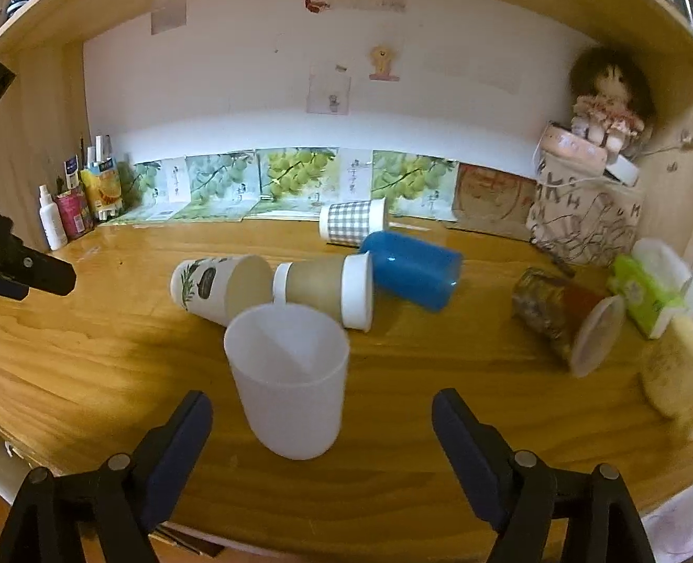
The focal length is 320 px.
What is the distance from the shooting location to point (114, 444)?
0.561ft

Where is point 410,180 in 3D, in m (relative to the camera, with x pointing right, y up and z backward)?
(0.116, 0.182, -0.557)

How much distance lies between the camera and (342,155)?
543 mm

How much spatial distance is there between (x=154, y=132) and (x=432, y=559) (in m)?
0.747

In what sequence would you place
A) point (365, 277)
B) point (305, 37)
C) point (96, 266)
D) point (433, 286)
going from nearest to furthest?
point (365, 277) → point (433, 286) → point (96, 266) → point (305, 37)

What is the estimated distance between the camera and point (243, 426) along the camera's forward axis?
20.4 centimetres

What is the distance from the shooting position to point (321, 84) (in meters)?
0.476

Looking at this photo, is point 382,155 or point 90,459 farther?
point 382,155

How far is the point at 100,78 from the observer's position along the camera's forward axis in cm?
43.9

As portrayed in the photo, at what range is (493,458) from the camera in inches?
2.80

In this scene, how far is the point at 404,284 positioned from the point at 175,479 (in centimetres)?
27.6

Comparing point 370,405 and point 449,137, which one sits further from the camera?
point 449,137

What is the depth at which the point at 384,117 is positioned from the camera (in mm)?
501

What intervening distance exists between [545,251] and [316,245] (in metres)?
0.376

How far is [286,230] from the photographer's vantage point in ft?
1.564

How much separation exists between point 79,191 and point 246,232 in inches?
15.28

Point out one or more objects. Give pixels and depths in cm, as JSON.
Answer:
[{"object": "translucent white cup", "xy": [288, 385], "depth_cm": 13.7}, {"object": "panda-print cup", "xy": [219, 288], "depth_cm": 24.6}]

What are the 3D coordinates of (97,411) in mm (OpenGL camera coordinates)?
(-203, -104, -190)
